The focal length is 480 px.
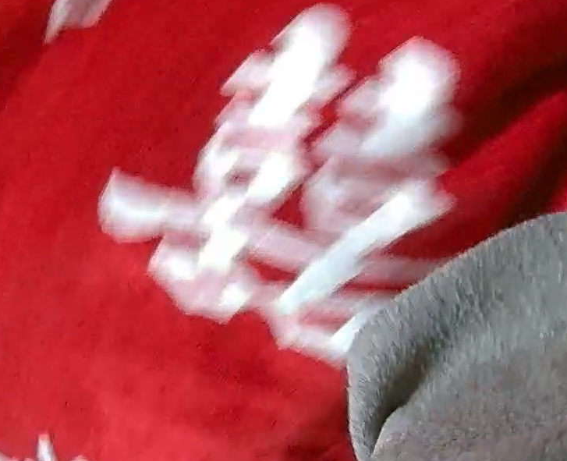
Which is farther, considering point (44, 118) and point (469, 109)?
point (44, 118)

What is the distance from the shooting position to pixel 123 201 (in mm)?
255

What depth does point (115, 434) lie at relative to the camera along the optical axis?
31.9cm

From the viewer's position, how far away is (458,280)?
0.122 metres

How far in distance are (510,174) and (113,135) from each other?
0.659ft

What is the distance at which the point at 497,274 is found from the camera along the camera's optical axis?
0.115 m

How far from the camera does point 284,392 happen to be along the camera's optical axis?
28.4 cm

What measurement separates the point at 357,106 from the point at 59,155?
0.170 metres

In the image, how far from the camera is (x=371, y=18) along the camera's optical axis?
0.199 metres

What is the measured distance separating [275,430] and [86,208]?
189 mm

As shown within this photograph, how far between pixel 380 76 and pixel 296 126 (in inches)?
1.72

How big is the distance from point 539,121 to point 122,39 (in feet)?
0.695

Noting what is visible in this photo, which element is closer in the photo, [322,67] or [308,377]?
[322,67]

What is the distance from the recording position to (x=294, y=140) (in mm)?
218

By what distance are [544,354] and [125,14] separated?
250 mm

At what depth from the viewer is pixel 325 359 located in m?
0.264

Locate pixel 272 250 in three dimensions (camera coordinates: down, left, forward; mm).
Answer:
(10, 5, 241)

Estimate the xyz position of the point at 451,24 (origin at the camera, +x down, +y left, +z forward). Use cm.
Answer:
(-9.5, -6.7, 19.0)

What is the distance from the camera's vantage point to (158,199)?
248mm

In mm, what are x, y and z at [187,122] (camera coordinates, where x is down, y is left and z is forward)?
(-55, 49, 235)

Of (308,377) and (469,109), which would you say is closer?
(469,109)
